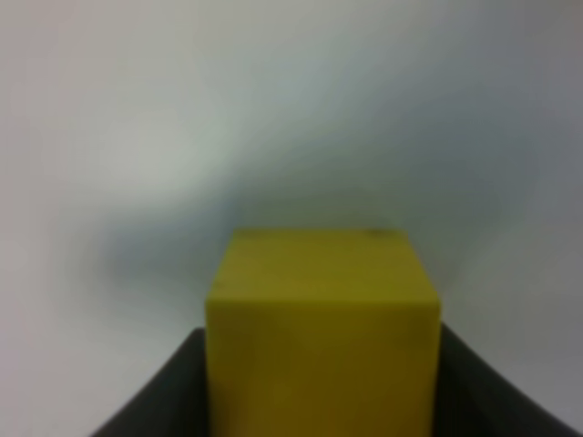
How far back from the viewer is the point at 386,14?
0.118 metres

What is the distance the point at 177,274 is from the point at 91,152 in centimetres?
3.3

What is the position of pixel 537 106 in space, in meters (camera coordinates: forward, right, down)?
(0.123, 0.054, -0.025)

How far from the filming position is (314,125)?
123mm

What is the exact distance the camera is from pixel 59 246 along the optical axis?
128 millimetres

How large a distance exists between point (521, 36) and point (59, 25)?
0.319ft

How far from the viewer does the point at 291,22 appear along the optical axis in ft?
0.385

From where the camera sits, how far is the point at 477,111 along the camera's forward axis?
123 millimetres

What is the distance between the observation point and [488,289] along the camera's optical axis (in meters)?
0.133

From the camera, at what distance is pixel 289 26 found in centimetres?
11.8

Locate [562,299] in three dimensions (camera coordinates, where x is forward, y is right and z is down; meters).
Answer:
(0.134, 0.065, 0.019)

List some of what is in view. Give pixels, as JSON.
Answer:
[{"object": "yellow block", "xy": [324, 299]}]

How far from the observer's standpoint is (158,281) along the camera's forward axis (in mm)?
131

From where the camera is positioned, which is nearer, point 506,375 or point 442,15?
point 442,15

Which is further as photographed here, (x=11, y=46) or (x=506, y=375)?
(x=506, y=375)
